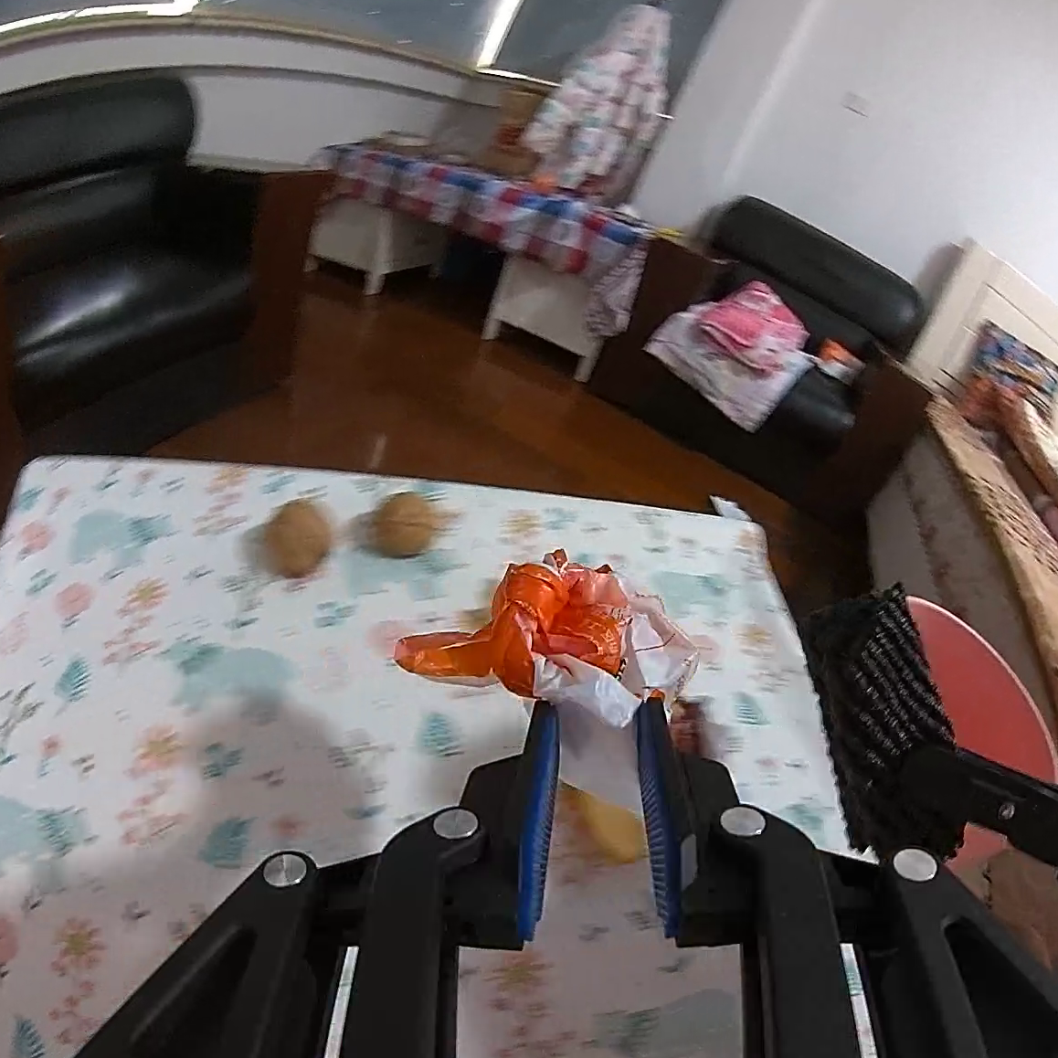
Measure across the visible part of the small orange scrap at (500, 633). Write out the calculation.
Physical size ≈ 5.9 cm
Edge pixels: (395, 660), (628, 601)
Size in pixels = sqrt((628 - 395)^2 + (660 - 601)^2) = 240 px
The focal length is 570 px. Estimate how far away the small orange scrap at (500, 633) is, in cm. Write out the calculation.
Distance = focal length * physical size / size in pixels = 570 * 5.9 / 240 = 14.0 cm
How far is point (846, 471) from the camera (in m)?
1.515
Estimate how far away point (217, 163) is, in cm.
76.3
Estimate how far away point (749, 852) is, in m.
0.070
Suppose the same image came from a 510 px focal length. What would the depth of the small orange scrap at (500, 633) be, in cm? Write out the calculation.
Distance = focal length * physical size / size in pixels = 510 * 5.9 / 240 = 12.5 cm
